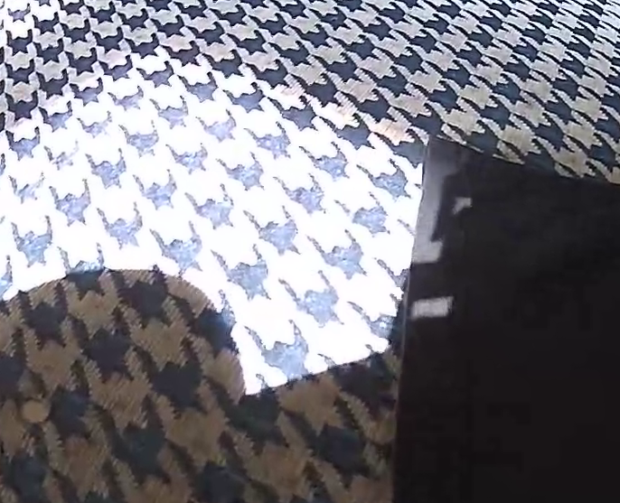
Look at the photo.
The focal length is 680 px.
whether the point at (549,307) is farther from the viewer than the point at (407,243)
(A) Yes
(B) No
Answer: B
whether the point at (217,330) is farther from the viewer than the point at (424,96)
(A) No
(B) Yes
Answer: A
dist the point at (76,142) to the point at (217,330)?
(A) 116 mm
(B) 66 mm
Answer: A
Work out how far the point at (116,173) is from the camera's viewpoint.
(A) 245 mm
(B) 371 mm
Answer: A
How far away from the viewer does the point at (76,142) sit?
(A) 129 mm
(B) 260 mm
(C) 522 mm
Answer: B
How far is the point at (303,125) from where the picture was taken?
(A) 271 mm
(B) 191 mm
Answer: A
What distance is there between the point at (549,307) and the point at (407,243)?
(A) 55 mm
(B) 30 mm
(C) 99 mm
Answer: A
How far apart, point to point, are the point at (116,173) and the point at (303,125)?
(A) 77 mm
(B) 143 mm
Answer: A
